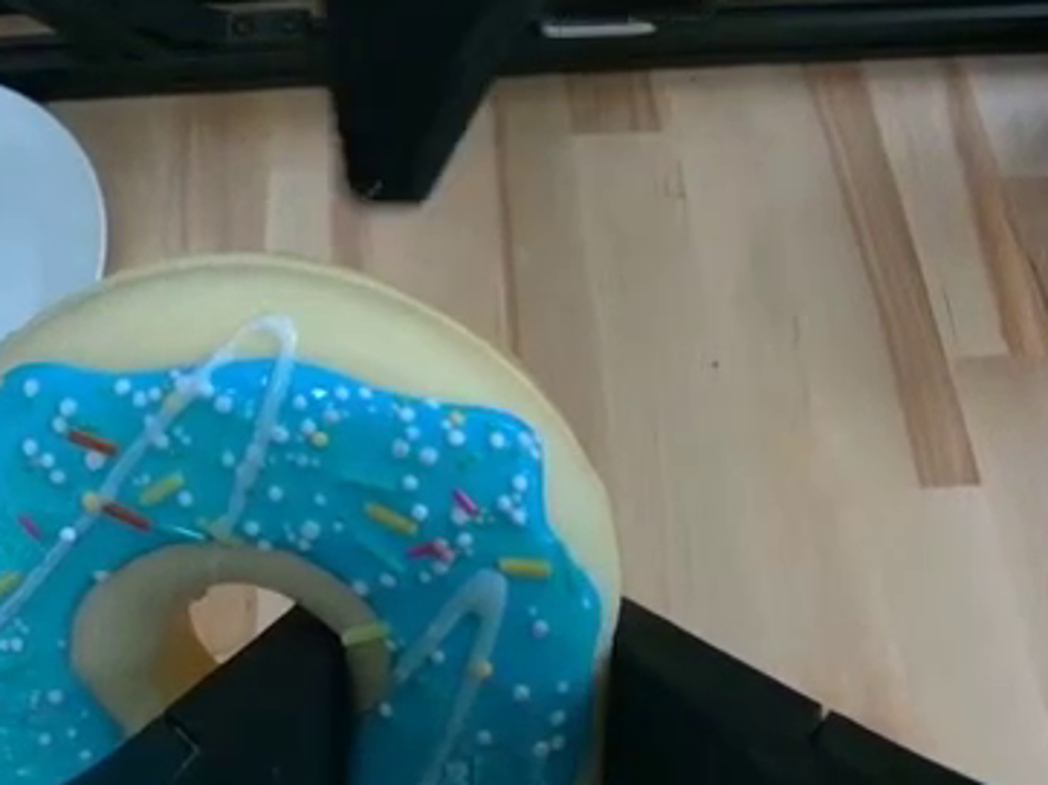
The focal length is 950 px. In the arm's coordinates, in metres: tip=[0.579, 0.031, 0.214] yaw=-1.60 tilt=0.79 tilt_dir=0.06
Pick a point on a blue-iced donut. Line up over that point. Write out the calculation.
Blue-iced donut: pixel (470, 664)
Going straight down, the gripper lands at: (484, 645)
Offset right in the picture ≈ -0.002 m
Offset up in the picture ≈ -0.007 m
Picture right, in the arm's axes = (cos(yaw), sin(yaw)) = (cos(-1.60), sin(-1.60)) = (-0.029, -1.000)
Picture up, in the arm's axes = (-sin(yaw), cos(yaw)) = (1.000, -0.029)
Move = offset right × picture right + offset up × picture up = -0.002 × (-0.029, -1.000) + (-0.007) × (1.000, -0.029) = (-0.007, 0.002) m
Target = tip + move = (0.579, 0.031) + (-0.007, 0.002) = (0.572, 0.033) m
Distance to move = √((-0.007)² + 0.002²) = 0.007 m
Lined up to begin with (within 0.02 m)? 0.007 < 0.02, so yes
